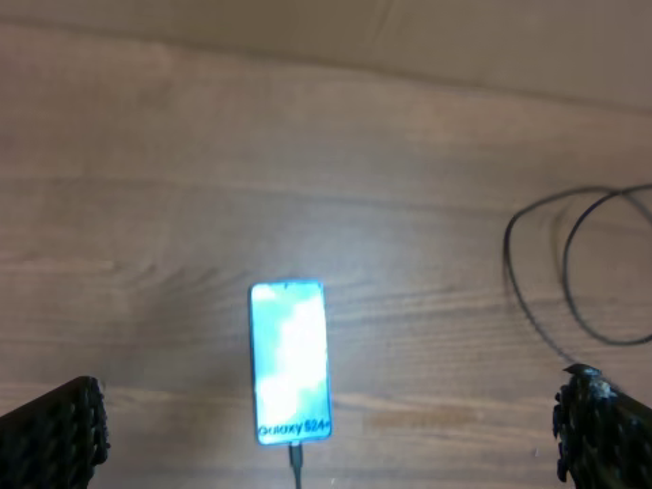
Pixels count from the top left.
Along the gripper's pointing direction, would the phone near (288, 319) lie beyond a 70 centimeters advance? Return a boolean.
false
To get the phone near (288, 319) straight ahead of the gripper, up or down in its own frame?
down
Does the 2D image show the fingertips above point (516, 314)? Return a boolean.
false
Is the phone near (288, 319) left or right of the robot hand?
left
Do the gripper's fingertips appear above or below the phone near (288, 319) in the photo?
below
